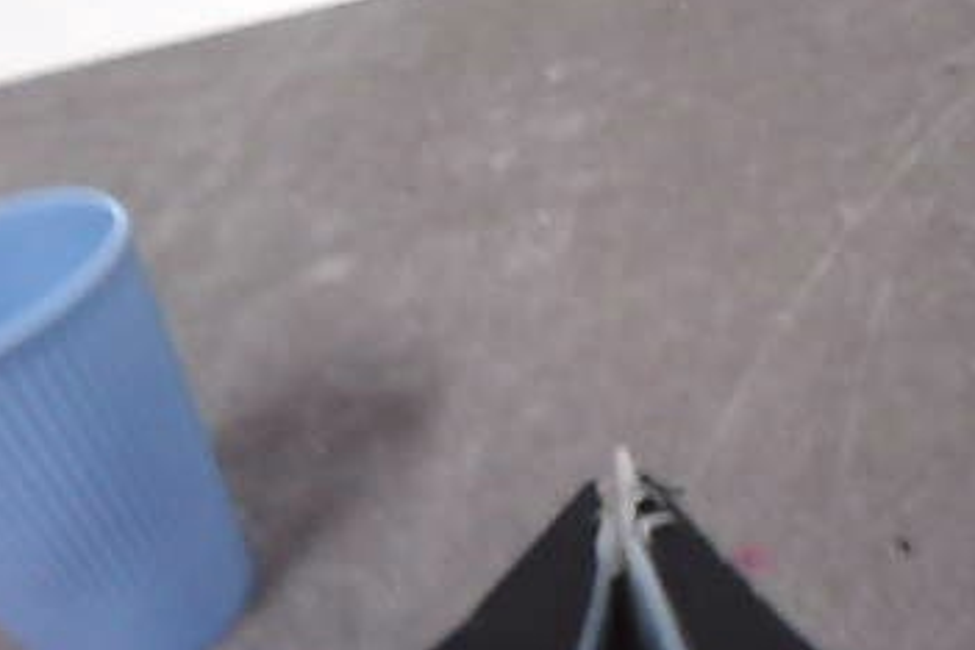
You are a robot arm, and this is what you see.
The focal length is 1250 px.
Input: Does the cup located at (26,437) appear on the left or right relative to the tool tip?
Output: I'd say left.
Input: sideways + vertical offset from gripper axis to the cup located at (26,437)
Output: Move the gripper 5.0 inches left and 2.3 inches down.
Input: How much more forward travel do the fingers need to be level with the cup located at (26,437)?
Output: The cup located at (26,437) is 4.9 inches ahead.
